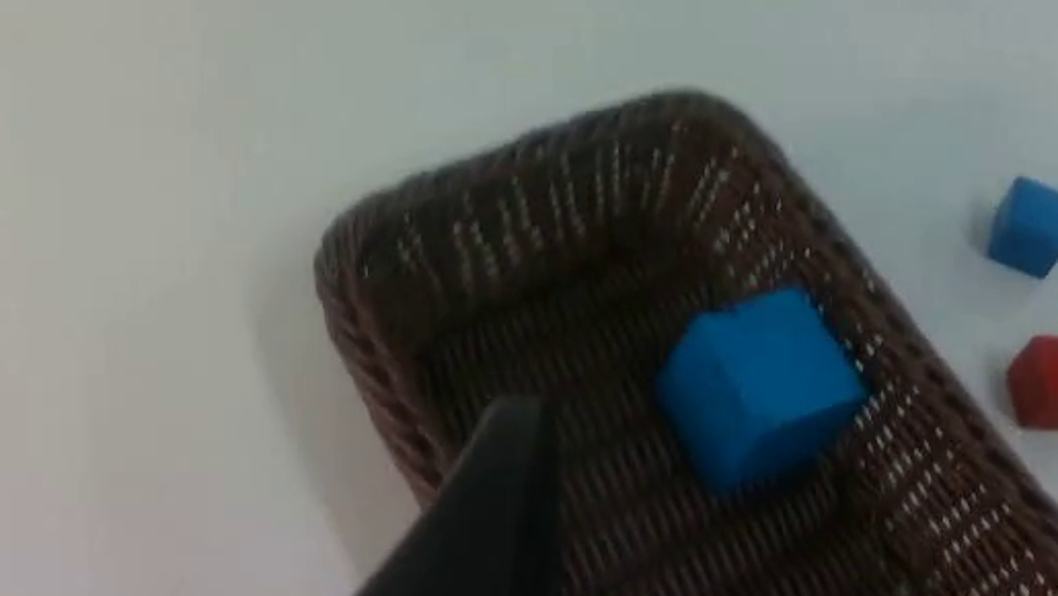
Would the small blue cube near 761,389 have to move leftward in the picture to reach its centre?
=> yes
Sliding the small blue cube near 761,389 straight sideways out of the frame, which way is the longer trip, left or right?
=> left
